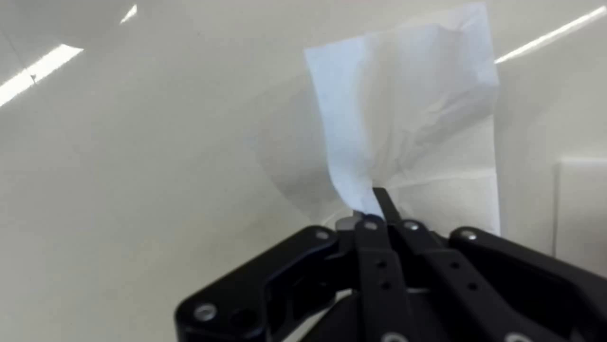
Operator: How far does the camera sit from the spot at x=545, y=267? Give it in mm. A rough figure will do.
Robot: About 103 mm.
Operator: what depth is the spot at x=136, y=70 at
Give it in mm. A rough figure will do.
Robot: About 204 mm.
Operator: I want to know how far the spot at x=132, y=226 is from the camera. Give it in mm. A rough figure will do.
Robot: About 224 mm.
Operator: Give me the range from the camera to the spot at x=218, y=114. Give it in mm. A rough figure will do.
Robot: About 203 mm.
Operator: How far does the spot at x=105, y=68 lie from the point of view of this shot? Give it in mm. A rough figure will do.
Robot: About 206 mm.
